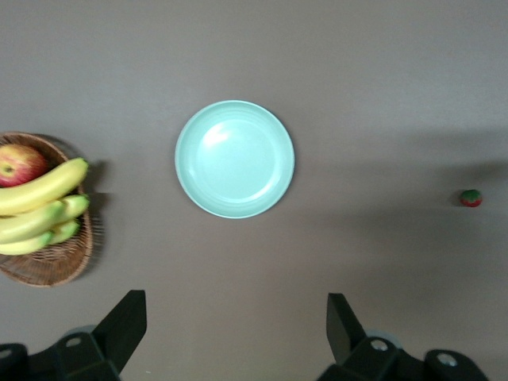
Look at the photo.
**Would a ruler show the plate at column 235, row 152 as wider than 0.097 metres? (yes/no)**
yes

